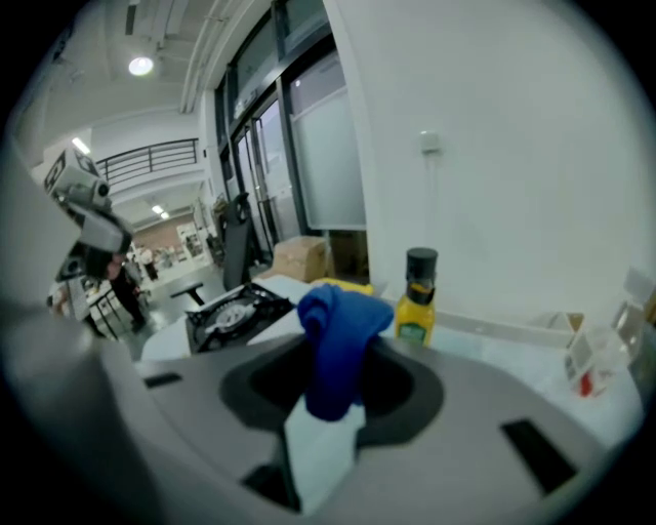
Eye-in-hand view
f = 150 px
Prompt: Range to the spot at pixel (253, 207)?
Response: about 2.44 m

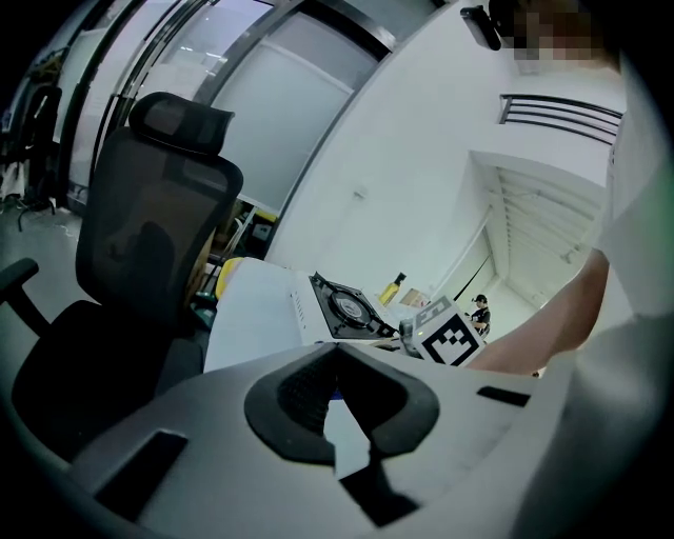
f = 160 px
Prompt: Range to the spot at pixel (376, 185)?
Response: about 1.09 m

